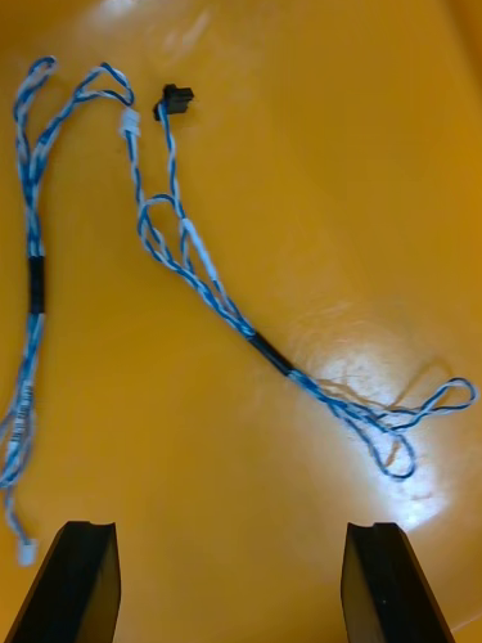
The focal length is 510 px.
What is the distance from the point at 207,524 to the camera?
0.201m

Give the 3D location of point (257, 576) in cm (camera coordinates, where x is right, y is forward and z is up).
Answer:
(0.7, 21.0, -10.3)

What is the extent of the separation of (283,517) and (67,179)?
150 millimetres

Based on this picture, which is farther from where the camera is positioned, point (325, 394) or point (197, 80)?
point (325, 394)

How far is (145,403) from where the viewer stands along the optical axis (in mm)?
186

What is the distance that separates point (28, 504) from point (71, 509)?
0.051 feet

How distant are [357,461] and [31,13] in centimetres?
19.5

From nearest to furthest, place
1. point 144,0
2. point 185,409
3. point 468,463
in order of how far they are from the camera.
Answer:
point 144,0 < point 185,409 < point 468,463

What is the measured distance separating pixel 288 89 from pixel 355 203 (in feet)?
0.150

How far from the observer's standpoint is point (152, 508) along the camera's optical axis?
19.7cm

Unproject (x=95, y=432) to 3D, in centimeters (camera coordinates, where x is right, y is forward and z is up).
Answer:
(-5.3, 18.6, -4.0)

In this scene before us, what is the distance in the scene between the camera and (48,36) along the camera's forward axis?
0.155 meters

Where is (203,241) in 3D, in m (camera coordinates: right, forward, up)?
(-0.013, 0.176, 0.028)

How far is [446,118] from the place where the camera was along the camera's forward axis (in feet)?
0.579

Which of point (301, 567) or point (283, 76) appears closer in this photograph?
point (283, 76)

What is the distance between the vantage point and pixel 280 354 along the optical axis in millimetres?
189

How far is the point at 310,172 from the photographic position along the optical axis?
17.5 centimetres

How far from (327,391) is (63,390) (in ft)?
0.317

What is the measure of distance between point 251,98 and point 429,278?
0.303ft

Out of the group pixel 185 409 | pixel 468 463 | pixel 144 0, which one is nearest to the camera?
pixel 144 0

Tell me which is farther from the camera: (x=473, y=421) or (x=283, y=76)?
(x=473, y=421)

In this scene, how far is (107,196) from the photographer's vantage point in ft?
0.552

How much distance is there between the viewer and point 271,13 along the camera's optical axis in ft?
0.530
